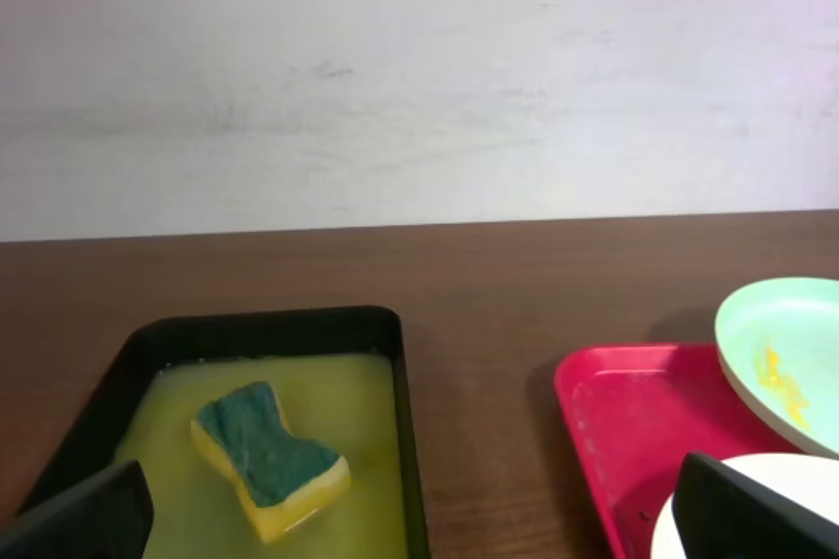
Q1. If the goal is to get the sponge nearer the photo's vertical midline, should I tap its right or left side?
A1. Left.

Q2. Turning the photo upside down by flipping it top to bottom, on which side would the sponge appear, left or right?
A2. Left.

